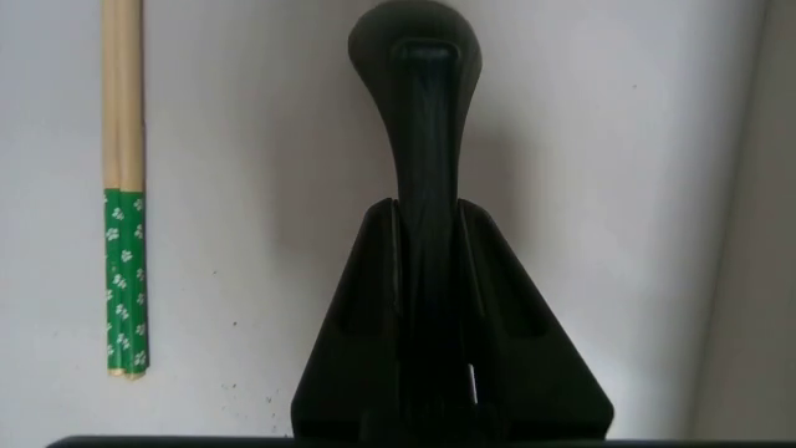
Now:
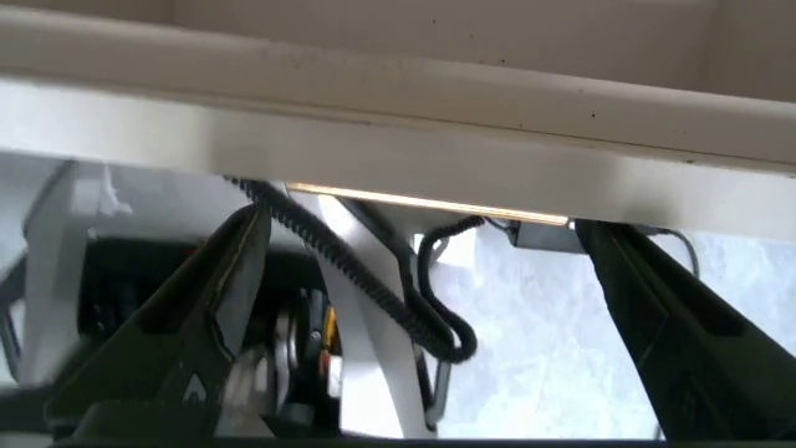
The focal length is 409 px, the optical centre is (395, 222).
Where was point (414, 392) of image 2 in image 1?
out of view
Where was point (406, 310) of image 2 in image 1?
out of view
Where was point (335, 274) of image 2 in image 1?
out of view
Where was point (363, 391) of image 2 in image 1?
out of view
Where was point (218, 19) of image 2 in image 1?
out of view
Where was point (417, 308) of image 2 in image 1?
out of view
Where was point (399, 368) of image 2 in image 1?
out of view
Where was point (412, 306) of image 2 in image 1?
out of view
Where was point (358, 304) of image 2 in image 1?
out of view
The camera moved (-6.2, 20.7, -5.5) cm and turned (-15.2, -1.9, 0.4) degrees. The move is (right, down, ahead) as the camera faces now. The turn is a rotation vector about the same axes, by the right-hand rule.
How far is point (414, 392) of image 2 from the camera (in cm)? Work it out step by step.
In image 1: out of view, so can't triangulate
Estimated depth ≈ 48.6 cm
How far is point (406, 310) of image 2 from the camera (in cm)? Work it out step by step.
In image 1: out of view, so can't triangulate
Estimated depth ≈ 43.9 cm
